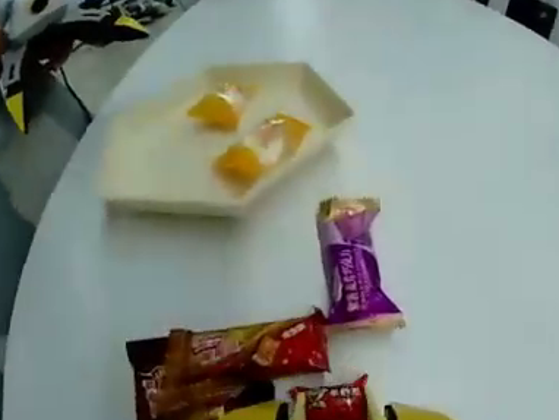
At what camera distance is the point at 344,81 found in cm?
33.0

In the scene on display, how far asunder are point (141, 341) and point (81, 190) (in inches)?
7.68

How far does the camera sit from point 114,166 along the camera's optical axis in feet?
0.837

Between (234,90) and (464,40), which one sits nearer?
(234,90)

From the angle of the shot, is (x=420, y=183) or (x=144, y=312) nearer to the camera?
(x=144, y=312)

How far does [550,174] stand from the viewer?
8.30 inches

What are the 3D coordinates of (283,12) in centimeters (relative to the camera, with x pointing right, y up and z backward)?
(-1.6, 45.9, -61.1)

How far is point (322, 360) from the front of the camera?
0.130 meters

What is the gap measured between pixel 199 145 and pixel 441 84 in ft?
0.939

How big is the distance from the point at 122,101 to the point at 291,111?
10.68 inches

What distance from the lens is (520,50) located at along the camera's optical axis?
485 mm

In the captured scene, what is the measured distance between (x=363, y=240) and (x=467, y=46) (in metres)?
0.528

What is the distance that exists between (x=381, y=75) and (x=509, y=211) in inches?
9.06

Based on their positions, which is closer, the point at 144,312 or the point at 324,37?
the point at 144,312

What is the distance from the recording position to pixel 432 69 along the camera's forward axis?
13.97 inches

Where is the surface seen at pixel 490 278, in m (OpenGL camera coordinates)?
(0.129, -0.038, -0.154)

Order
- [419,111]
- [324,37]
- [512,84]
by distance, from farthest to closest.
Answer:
[324,37]
[512,84]
[419,111]

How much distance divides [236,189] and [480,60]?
1.528 feet

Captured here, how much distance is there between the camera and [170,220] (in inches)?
8.52

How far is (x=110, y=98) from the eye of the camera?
411 mm

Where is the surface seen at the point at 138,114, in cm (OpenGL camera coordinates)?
(-14.8, 10.3, -28.9)

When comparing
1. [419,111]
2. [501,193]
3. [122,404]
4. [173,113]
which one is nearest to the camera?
[122,404]

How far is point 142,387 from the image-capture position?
128mm
